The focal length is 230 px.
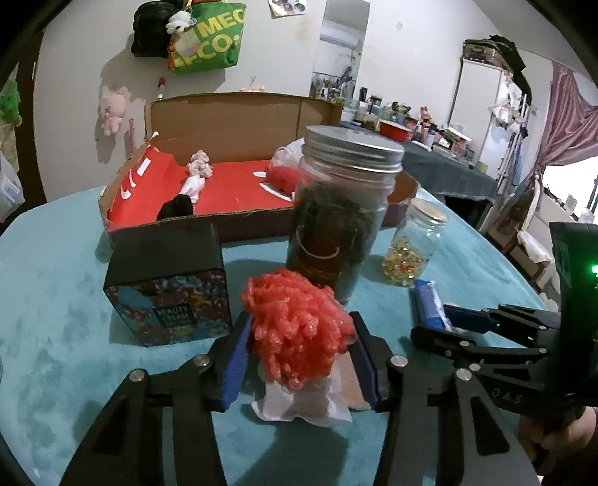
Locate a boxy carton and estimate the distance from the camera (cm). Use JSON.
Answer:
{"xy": [168, 295], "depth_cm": 10.2}

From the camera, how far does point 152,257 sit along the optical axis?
10.1 centimetres

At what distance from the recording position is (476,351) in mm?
99

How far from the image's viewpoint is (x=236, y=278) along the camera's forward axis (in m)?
0.187

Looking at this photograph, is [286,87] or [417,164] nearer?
[417,164]

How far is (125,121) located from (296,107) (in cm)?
107.1

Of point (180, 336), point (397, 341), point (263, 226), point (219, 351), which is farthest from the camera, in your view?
point (263, 226)

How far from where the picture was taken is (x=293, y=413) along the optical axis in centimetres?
10.3

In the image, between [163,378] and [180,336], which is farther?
[180,336]

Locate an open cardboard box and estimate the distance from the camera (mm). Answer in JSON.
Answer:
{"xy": [239, 120], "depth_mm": 348}

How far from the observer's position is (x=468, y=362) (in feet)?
0.328

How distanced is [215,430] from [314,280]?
0.366ft

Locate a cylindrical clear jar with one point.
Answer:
(340, 221)

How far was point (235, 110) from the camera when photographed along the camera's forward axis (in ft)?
1.089

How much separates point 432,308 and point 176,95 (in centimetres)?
130.4

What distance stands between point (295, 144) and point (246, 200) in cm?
14.4

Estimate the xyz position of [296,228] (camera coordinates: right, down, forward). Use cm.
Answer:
(-0.2, -1.9, 13.8)

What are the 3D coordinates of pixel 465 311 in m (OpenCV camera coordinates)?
(0.148, 0.046, 0.162)

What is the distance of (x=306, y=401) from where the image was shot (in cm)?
10.8

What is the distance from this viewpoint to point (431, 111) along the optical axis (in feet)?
4.353

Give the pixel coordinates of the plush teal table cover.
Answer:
(56, 299)
